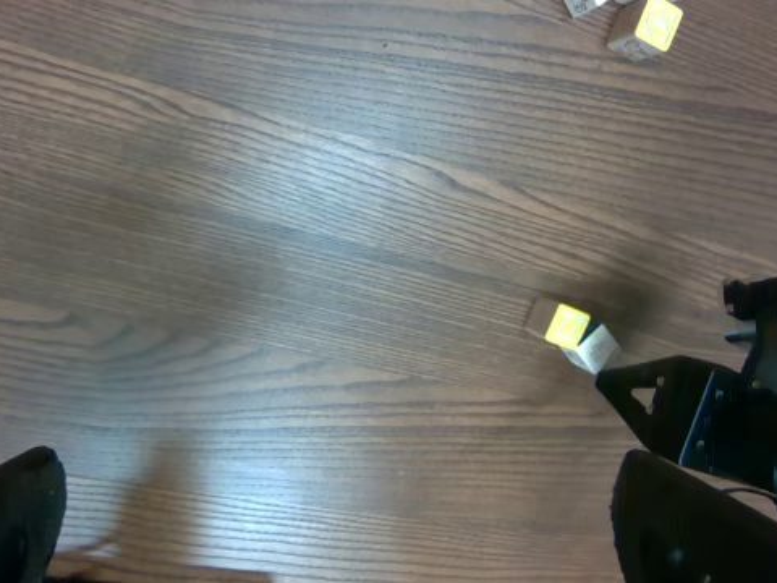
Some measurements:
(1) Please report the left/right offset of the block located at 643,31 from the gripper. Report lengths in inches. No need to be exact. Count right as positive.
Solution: +9
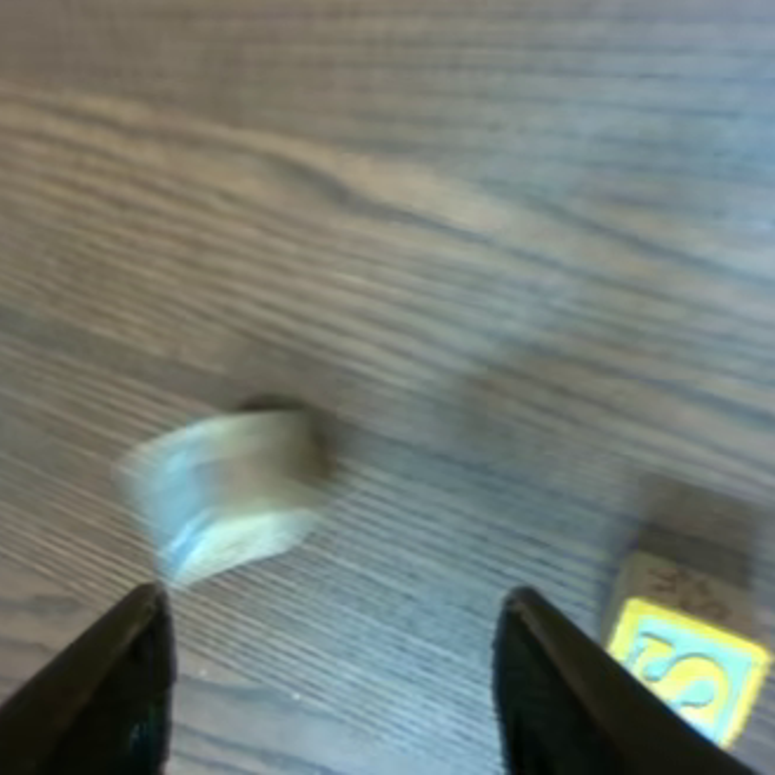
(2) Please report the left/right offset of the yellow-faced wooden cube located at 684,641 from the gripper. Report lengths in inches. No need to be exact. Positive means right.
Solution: +3
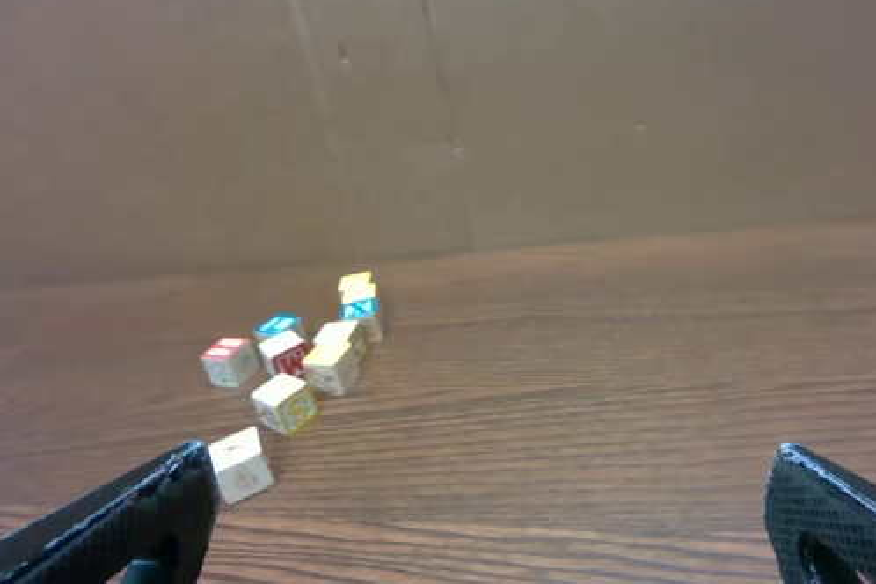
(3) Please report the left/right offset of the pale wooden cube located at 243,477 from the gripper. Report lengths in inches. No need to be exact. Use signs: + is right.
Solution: -6
